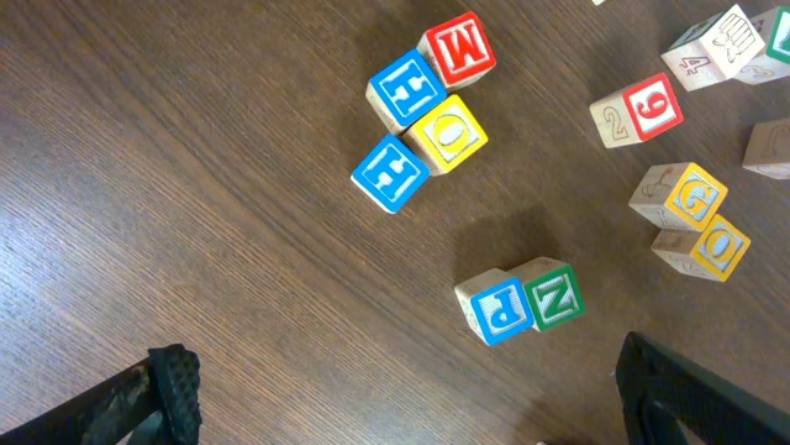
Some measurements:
Q1. Measuring how far the green cube @ (547,277) is from the blue-faced cube @ (390,174), with the tape's end hooked on the blue-faced cube @ (390,174), which way does the tape run across the photo: left or right?
1: left
2: right
A1. 2: right

Q2. Would the green cube @ (547,277) have to shift right in the image to move horizontally toward the blue-faced cube @ (390,174)?
1: no
2: yes
A2. 1: no

Q3. Viewed upside down, would the blue block @ (500,307) look higher in the photo than the blue-faced cube @ (390,174)?
1: yes
2: no
A3. 1: yes

Q4. Rejecting the object shown higher in the frame, which of the blue-faced cube @ (390,174) or the green cube @ (547,277) would be chosen?
1: the blue-faced cube
2: the green cube
A4. 2: the green cube

